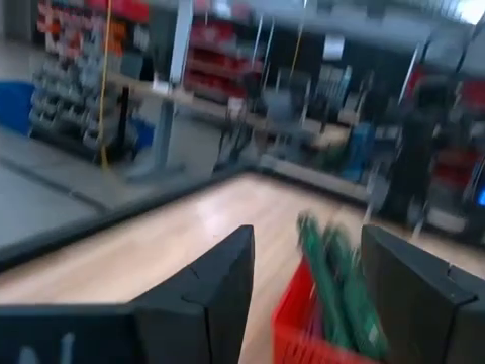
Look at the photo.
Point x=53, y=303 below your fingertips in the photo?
Yes.
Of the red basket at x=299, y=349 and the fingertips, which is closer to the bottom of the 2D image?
The red basket at x=299, y=349 is nearer the bottom of the 2D image than the fingertips.
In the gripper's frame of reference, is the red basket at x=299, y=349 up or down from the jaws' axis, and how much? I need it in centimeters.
In the tool frame, the red basket's up/down displacement from the approach line is 15.9 centimeters down.
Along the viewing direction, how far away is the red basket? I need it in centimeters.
The depth of the red basket is 26.4 centimeters.
